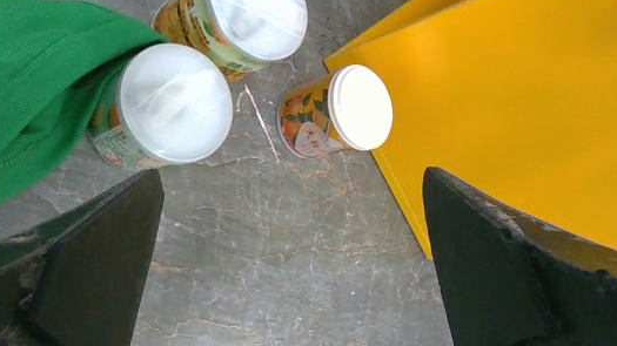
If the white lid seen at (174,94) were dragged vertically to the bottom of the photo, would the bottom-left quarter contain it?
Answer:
Yes.
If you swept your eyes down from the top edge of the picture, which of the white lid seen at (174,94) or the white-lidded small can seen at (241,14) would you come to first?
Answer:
The white-lidded small can.
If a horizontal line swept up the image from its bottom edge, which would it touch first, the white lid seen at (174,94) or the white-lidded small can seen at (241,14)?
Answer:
The white lid.
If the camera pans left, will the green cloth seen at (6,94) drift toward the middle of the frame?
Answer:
Yes.
